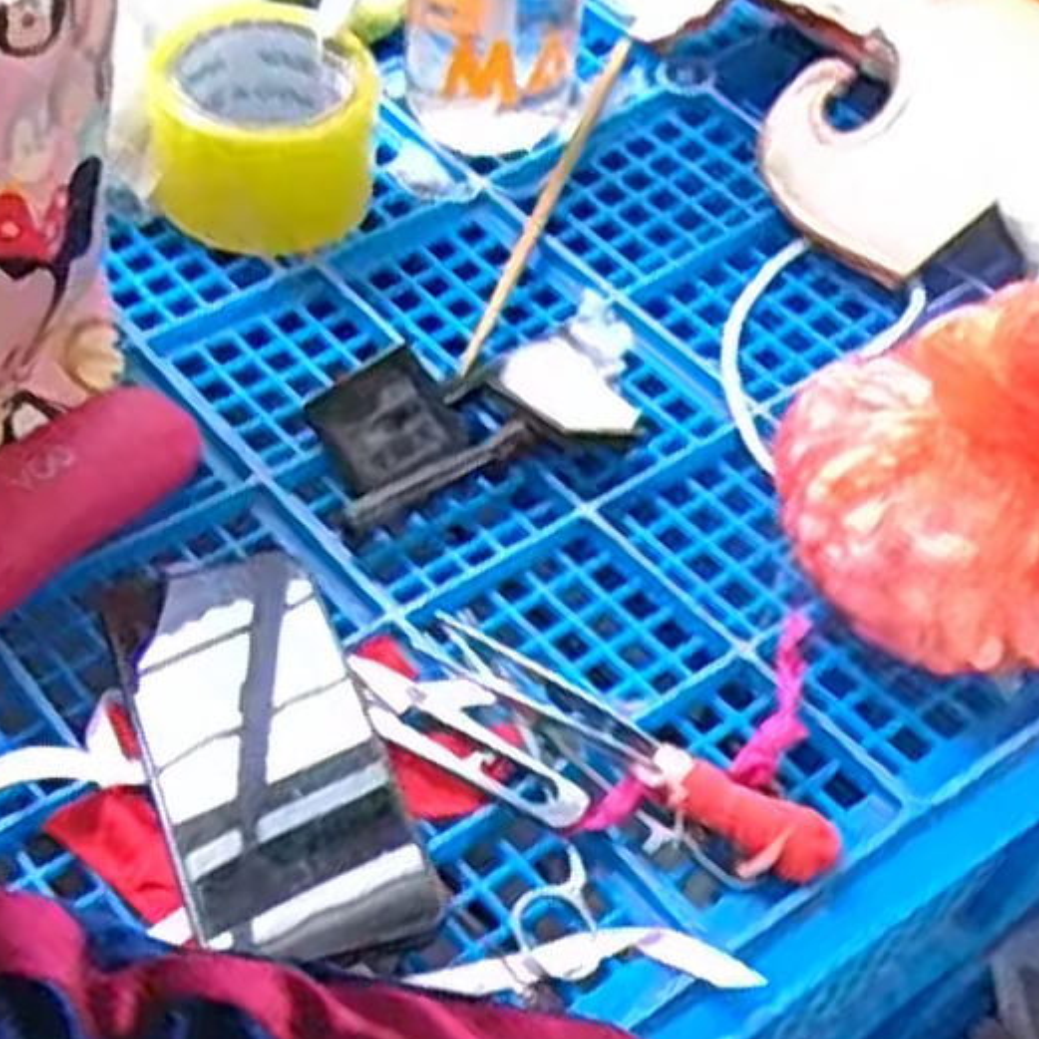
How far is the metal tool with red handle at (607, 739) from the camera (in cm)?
55.0
